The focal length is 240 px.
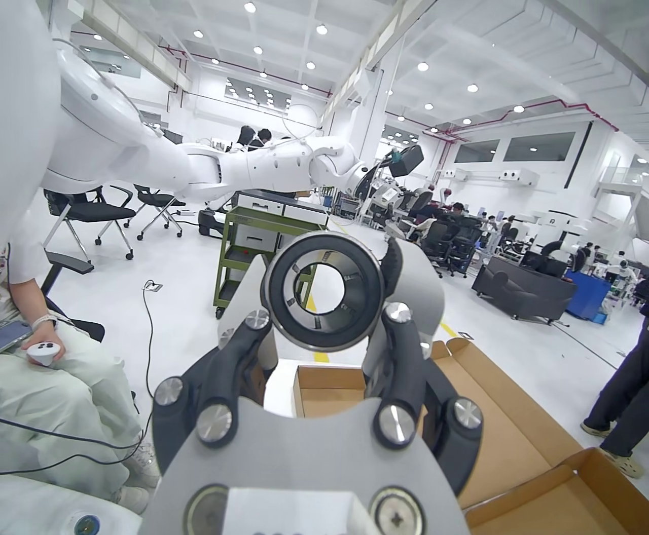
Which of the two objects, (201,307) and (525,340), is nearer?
(201,307)

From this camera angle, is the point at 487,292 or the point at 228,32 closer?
the point at 487,292

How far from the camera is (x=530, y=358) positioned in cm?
212.2

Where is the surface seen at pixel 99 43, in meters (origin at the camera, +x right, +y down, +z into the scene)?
(-5.184, -5.054, 5.167)

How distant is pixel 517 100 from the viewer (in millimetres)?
4498

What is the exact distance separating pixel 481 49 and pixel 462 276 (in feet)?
11.800

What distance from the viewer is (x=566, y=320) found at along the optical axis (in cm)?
327.3

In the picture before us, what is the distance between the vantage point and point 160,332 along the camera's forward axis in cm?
145.8

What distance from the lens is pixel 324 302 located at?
2228mm

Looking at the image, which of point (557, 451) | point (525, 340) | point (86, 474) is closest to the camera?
point (557, 451)

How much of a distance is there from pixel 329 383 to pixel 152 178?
0.586 metres

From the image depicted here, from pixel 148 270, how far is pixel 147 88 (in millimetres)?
6384

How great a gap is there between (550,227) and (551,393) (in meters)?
2.030

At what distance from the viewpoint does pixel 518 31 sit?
2802 mm

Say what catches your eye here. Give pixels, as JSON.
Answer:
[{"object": "ribbed grey steel hollow cylinder", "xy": [325, 335]}]

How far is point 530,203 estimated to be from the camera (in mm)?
4939

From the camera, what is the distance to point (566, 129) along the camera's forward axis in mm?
4417

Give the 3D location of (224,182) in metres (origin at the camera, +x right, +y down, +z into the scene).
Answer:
(-0.204, -0.161, 0.531)
